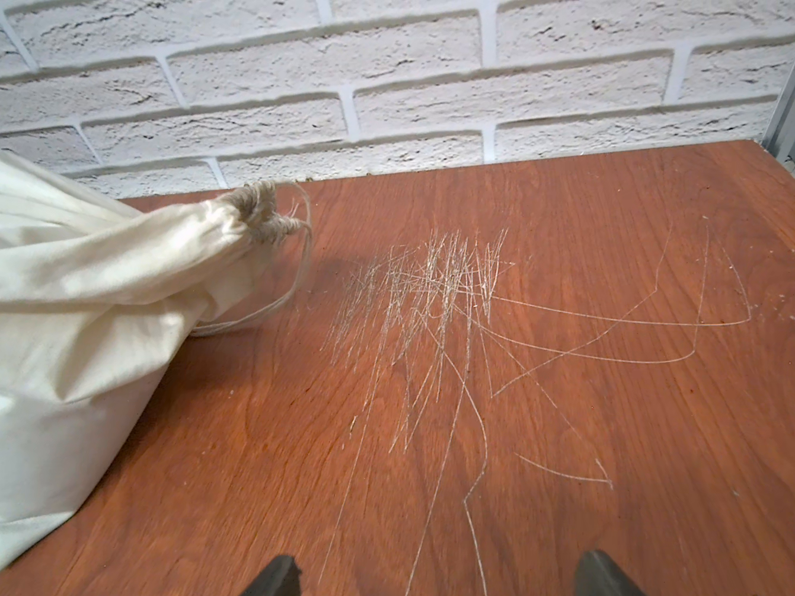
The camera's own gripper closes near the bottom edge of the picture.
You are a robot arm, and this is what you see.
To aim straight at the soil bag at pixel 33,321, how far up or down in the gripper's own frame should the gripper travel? Up 30 mm.
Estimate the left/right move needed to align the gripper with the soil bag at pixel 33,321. Left 154 mm.
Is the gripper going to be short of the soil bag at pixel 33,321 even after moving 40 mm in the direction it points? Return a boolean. True
